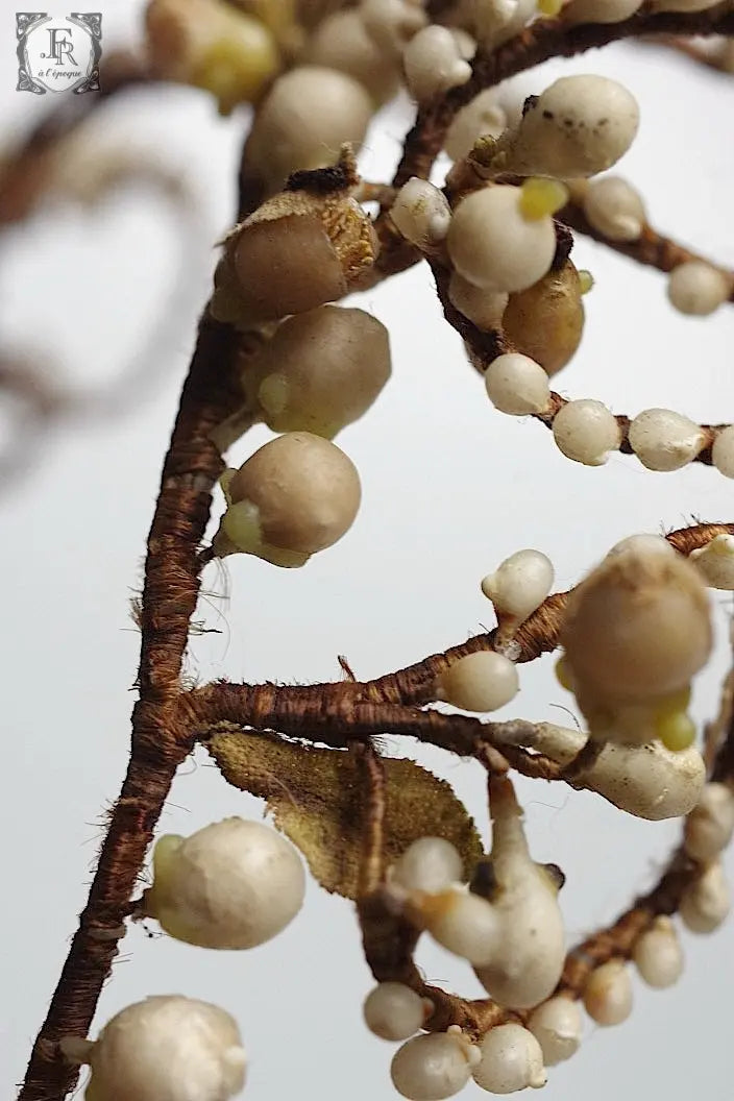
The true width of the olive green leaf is 0.7 cm.
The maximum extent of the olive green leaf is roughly 1.5 cm.
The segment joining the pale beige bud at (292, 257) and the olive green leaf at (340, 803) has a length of 2.8 cm.
